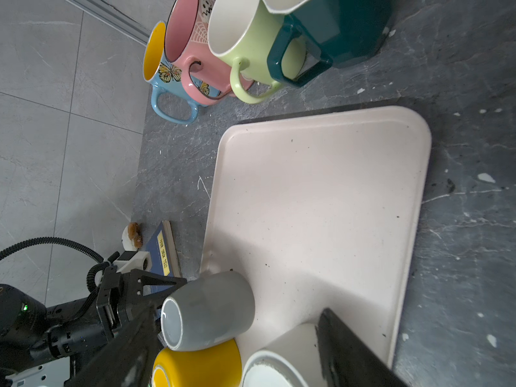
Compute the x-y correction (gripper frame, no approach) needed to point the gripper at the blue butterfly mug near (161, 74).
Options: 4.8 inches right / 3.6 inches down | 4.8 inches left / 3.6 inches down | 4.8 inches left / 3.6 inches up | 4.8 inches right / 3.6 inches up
4.8 inches left / 3.6 inches up
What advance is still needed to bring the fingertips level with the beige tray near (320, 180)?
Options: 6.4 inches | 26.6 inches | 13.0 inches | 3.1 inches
6.4 inches
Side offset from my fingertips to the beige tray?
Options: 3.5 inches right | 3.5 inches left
3.5 inches right
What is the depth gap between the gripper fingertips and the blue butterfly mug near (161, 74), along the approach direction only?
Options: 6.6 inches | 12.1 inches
12.1 inches
